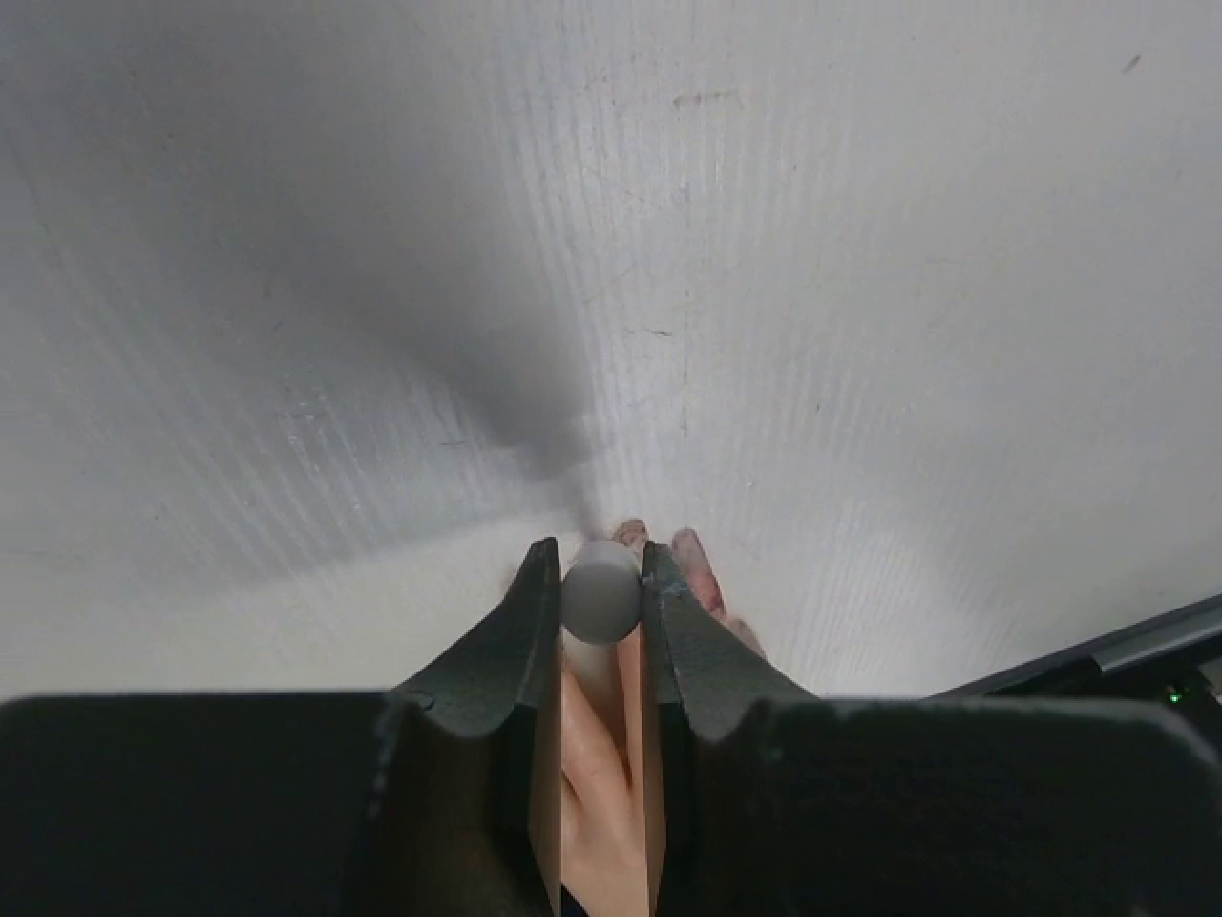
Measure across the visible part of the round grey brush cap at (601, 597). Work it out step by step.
Actual size ≈ 1.7 cm
Edge pixels: (601, 541), (601, 642)
Size in the image = 642 - 541 = 101 px
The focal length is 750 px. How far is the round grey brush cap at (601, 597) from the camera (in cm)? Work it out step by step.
Distance = focal length * actual size / size in the image = 750 * 1.7 / 101 = 12.6 cm
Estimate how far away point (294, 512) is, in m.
0.146
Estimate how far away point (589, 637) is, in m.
0.124
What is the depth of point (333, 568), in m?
0.160
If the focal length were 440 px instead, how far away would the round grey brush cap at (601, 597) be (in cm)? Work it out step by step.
Distance = focal length * actual size / size in the image = 440 * 1.7 / 101 = 7.4 cm
